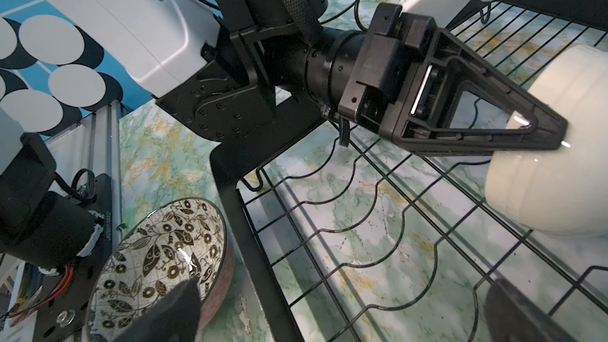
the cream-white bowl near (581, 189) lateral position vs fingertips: Right: 133mm
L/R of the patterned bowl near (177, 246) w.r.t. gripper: Left
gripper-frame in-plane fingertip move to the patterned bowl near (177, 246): Left: 157mm / down: 141mm
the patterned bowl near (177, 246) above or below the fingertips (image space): Above
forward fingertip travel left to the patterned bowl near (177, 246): 149mm
